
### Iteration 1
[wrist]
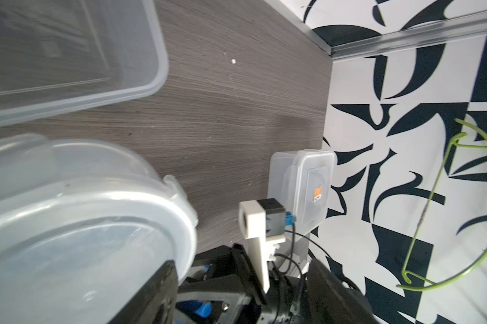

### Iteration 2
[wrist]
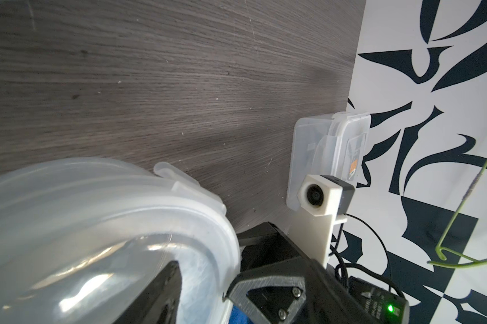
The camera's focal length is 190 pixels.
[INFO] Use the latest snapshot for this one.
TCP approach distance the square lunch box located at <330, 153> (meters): 0.182
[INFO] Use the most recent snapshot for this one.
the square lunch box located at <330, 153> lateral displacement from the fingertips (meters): 0.128 right
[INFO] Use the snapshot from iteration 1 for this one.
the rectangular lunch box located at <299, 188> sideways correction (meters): 0.120 right
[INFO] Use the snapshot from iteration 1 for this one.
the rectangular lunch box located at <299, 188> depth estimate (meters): 0.370
